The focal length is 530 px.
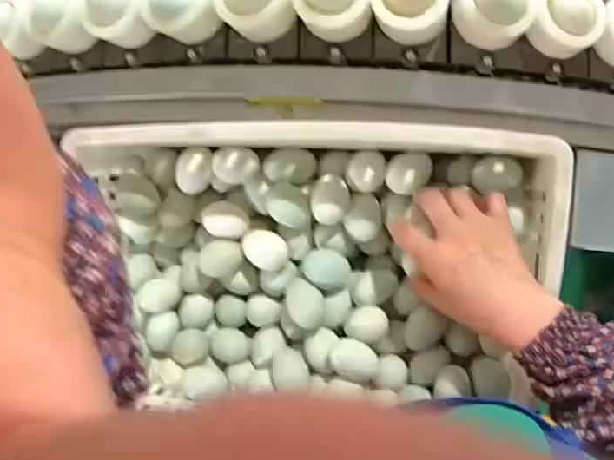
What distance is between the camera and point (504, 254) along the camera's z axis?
0.421 m

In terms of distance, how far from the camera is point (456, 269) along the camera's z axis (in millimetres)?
423

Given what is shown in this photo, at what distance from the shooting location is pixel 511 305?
400mm

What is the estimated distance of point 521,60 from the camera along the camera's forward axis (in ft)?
1.352

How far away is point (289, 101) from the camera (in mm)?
474

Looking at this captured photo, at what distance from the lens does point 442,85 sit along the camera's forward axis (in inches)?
17.23

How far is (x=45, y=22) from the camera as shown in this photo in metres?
0.409

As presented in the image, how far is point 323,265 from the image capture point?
0.540 metres
